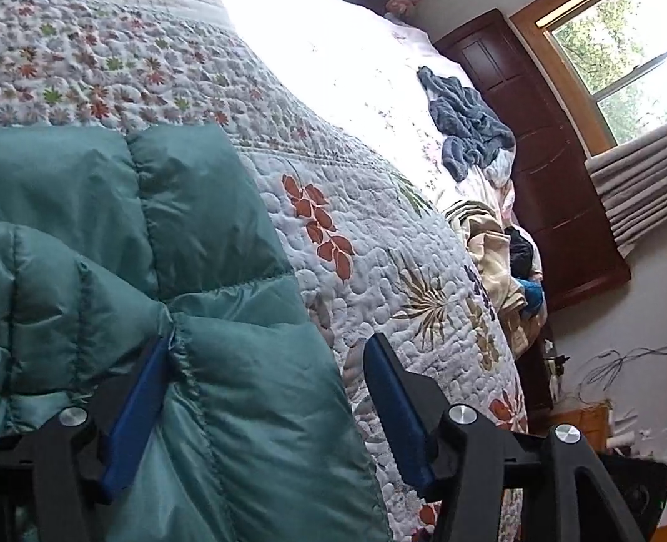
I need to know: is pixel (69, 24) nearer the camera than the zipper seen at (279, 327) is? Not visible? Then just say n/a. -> n/a
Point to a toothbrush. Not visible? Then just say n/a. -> n/a
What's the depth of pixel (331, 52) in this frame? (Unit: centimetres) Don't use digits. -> one hundred thirteen centimetres
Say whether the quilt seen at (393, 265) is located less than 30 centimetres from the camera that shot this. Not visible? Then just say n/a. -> nope
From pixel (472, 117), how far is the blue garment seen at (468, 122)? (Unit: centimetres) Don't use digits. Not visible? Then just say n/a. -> four centimetres
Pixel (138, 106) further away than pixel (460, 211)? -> nope
